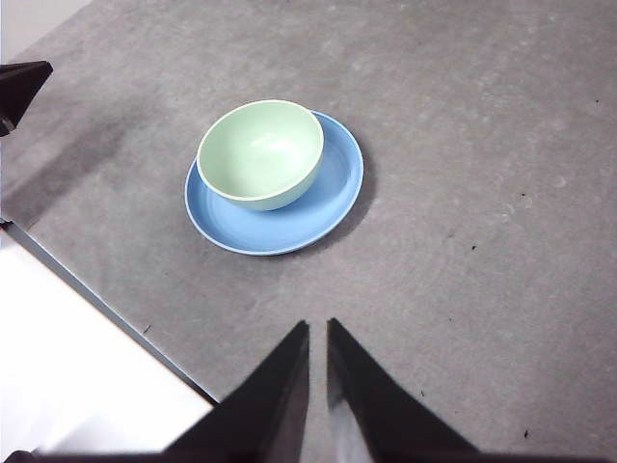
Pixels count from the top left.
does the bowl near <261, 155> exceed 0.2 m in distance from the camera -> yes
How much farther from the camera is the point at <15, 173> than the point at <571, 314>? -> roughly 0.191 m
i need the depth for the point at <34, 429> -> roughly 0.393 m
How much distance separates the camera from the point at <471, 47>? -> roughly 0.558 m
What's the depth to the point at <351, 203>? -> roughly 0.446 m
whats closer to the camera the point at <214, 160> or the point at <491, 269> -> the point at <491, 269>
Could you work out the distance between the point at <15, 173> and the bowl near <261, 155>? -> roughly 0.335 m
